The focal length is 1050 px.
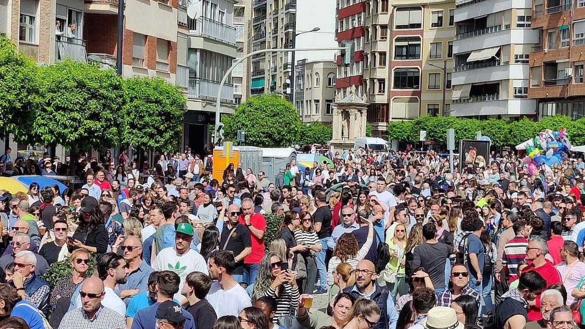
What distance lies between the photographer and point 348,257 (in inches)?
466

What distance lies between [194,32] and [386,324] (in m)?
44.3

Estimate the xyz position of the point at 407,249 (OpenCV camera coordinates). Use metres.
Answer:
(1.46, 1.08, 13.29)

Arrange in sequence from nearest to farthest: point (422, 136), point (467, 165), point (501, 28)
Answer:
point (467, 165) < point (422, 136) < point (501, 28)

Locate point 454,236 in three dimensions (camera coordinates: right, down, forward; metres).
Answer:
(2.38, 1.06, 15.41)

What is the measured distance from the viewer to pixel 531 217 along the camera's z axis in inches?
531

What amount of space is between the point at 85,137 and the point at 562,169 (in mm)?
14663

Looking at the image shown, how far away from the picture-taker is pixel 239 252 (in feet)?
44.3

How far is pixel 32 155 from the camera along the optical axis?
34.8 meters

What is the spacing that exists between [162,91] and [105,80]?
11.4ft

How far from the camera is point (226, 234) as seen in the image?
45.3ft

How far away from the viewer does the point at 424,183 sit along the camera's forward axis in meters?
25.2

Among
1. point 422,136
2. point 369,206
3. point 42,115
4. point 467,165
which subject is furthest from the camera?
point 422,136

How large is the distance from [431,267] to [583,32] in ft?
178

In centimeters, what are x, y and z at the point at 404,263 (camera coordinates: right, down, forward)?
(142, 127, 1337)

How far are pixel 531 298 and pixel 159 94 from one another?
87.2 ft

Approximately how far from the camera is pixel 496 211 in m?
17.9

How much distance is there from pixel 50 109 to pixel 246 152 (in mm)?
9954

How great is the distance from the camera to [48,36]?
36.8 m

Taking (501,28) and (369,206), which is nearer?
(369,206)

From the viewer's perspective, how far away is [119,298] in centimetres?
946

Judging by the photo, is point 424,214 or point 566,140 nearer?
point 424,214

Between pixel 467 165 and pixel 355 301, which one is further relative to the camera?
pixel 467 165
